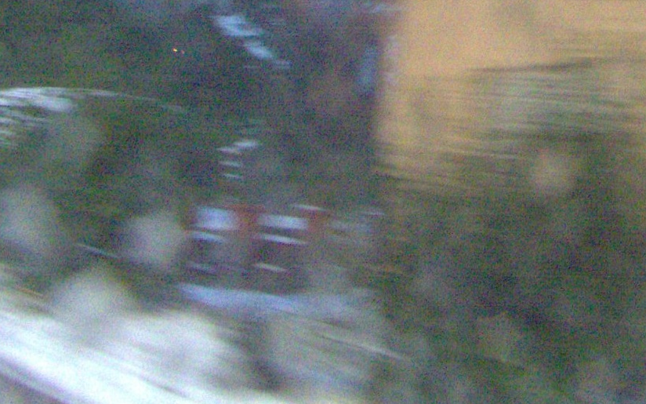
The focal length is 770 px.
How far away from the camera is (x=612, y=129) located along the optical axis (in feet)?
10.2

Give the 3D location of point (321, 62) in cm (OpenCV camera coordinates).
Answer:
(-1, -248, 1431)

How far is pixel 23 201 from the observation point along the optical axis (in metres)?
5.69

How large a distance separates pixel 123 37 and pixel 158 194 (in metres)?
5.66

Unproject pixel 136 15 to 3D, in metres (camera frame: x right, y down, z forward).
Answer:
(-2.61, -2.58, 11.52)

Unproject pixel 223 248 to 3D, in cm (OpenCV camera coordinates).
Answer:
(-104, 47, 868)

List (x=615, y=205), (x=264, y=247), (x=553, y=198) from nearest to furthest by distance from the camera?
(x=615, y=205)
(x=553, y=198)
(x=264, y=247)

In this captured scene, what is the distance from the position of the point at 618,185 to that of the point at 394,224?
92 cm

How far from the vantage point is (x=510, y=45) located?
607 cm

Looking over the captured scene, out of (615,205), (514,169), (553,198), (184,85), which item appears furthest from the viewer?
(184,85)

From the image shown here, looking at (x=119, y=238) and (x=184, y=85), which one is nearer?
(x=119, y=238)

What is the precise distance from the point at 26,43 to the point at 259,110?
343 cm

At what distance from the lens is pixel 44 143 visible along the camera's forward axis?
20.0 ft

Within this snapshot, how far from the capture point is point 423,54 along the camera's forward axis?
6826mm

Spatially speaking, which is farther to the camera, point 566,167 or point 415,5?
point 415,5

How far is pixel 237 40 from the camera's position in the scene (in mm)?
12897

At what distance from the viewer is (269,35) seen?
44.1 ft

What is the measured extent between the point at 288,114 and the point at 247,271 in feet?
13.9

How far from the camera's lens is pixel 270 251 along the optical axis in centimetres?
923

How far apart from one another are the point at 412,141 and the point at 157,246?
231cm

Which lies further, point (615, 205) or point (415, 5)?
point (415, 5)

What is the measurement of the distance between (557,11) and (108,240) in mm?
3777

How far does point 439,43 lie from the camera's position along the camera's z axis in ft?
22.0
